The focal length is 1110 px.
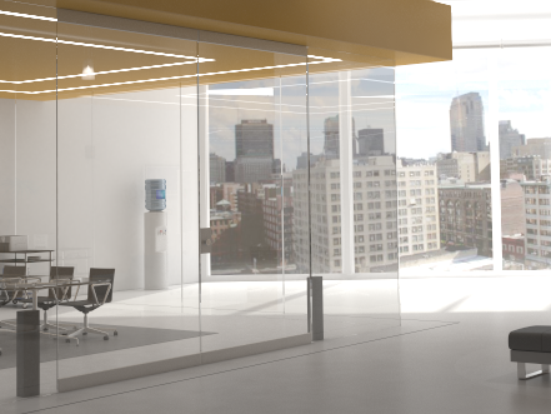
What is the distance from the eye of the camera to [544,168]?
67.6ft

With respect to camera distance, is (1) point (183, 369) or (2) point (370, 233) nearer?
(1) point (183, 369)

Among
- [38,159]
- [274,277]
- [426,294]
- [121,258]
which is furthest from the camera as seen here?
[426,294]

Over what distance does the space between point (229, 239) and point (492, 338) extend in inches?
126

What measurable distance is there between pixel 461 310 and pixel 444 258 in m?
5.89

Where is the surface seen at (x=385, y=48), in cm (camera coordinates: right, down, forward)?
(126, -183, 1263)

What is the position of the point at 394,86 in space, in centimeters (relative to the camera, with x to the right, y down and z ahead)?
(147, -149, 1363)

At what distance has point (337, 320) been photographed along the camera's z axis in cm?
1273

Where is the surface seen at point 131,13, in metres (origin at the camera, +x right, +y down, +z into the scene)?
(-1.28, -1.74, 10.04)

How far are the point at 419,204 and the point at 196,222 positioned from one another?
10.6 meters

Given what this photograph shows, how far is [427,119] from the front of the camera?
68.8 ft

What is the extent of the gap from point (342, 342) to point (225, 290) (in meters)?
1.73

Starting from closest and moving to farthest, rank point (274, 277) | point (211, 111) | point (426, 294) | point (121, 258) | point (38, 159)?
point (38, 159), point (121, 258), point (211, 111), point (274, 277), point (426, 294)

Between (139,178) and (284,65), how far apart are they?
2.43 metres

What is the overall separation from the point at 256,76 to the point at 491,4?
14.0ft

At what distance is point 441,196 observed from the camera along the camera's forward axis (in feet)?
68.7

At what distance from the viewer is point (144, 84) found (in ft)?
34.5

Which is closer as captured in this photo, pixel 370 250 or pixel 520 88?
pixel 370 250

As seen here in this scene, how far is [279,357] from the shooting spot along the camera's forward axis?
1139 cm

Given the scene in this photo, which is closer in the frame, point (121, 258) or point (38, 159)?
point (38, 159)

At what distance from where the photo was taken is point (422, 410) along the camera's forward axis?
8.34 m

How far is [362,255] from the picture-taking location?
13103mm

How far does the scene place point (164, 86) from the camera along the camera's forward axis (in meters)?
10.7
